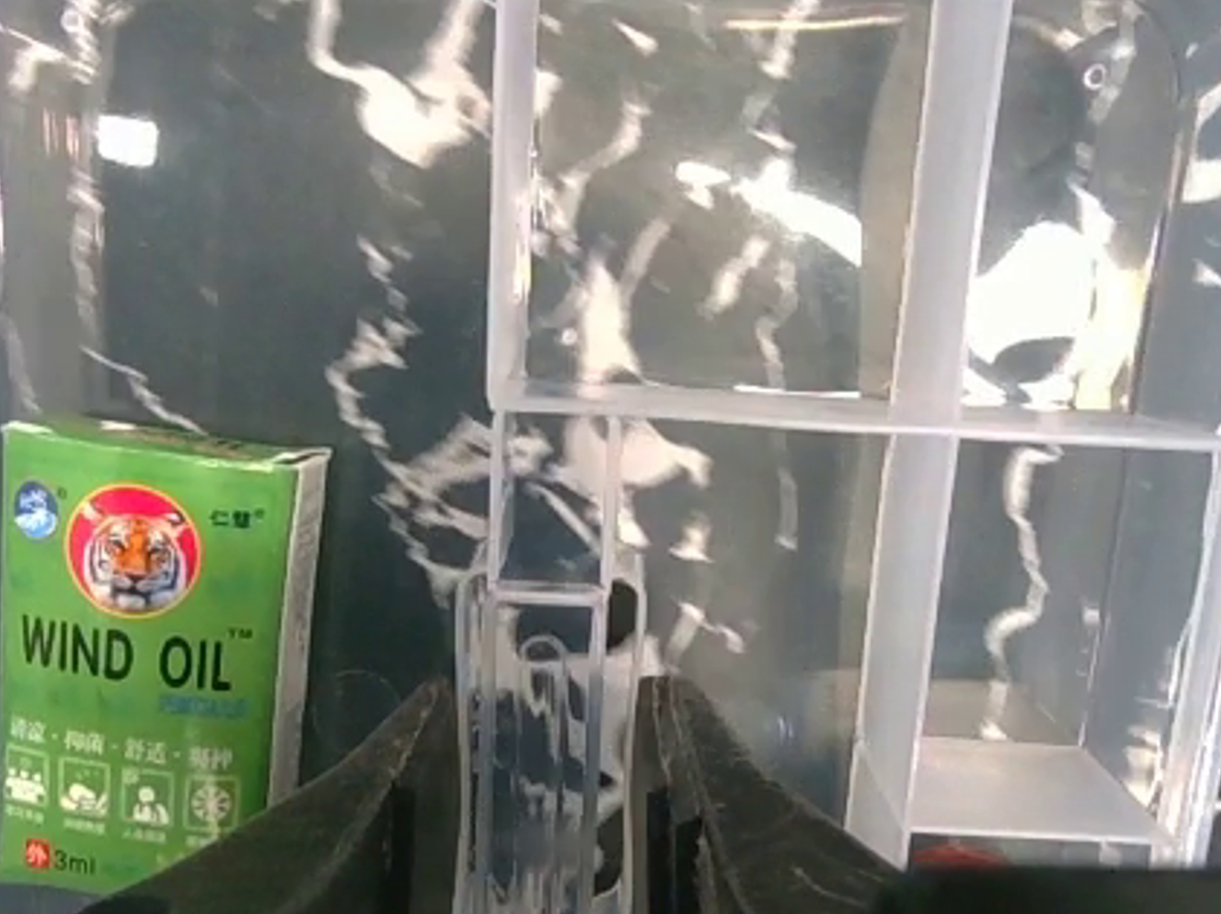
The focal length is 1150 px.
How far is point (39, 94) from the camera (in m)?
0.140
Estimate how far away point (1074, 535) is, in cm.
16.5
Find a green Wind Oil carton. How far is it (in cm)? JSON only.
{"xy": [158, 546], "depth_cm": 12.6}
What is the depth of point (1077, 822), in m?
0.141
